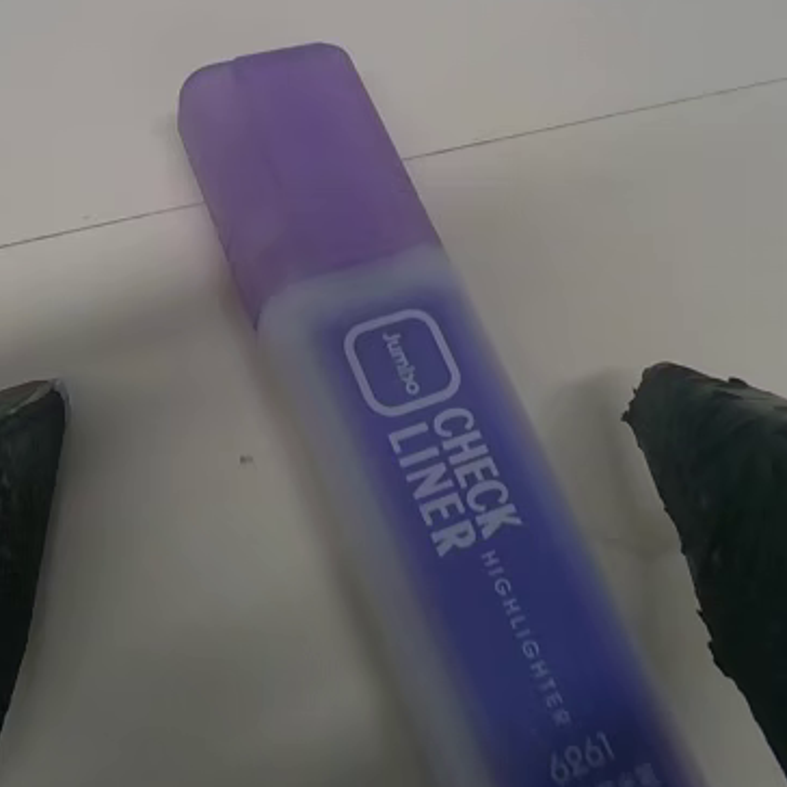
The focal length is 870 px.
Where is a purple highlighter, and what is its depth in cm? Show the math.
Pixel: (429, 524)
Opposite edges: (333, 523), (530, 427)
Apparent size = √((530 - 333)² + (523 - 427)²) = 219 px
Actual size ≈ 2.5 cm
Distance from the camera = focal length · actual size / apparent size = 870 · 2.5 / 219 = 9.9 cm
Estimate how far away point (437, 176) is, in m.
0.131
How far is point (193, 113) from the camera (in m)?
0.115
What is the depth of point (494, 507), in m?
0.093
